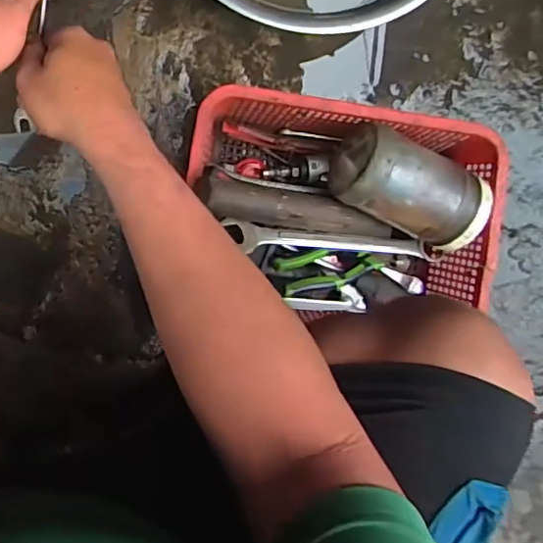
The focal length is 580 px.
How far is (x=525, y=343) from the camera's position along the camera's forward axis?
0.784 metres

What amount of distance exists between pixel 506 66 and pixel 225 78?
35.7 cm

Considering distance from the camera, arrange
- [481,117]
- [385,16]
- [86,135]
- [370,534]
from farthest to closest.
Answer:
[481,117]
[385,16]
[86,135]
[370,534]

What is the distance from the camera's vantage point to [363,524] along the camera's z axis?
28.9 centimetres

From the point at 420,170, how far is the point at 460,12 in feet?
0.791

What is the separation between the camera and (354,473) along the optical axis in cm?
31.3

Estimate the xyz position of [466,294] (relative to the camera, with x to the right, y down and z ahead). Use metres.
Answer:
(0.212, 0.021, 0.683)

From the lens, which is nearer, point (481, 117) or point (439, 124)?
point (439, 124)

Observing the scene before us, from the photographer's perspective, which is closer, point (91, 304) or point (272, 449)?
point (272, 449)

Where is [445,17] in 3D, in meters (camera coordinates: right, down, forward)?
(0.210, -0.310, 0.697)

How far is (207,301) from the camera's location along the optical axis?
1.121 feet

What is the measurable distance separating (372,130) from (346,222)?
0.108 metres

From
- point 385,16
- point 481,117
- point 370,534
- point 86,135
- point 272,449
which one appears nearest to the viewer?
point 370,534

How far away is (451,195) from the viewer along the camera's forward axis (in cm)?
61.4

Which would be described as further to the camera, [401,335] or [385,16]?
[385,16]

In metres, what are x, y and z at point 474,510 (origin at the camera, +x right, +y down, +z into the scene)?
(0.118, 0.139, 0.386)

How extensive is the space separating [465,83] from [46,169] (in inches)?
20.63

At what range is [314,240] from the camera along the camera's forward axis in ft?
2.257

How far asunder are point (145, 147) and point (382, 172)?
0.293 metres

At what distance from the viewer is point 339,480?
0.310 m

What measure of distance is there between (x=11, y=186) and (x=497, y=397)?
1.747 ft

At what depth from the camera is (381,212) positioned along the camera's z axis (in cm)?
63.6

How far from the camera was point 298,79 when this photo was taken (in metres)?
0.676
